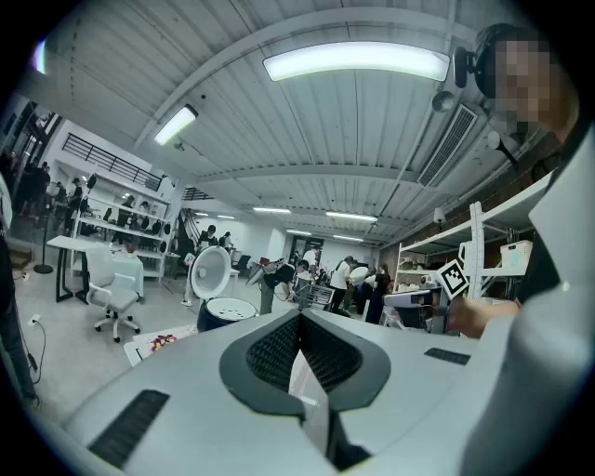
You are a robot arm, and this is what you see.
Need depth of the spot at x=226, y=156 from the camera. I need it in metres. Approximately 2.430 m.
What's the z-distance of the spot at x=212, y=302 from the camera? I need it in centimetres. Approximately 58.6 cm.
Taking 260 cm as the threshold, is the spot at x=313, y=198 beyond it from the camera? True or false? True.
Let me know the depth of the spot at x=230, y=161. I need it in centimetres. Approximately 258.8 cm.
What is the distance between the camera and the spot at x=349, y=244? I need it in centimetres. Approximately 513.7 cm.
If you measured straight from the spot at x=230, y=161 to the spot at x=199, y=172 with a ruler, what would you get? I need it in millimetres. Approximately 1368 mm.
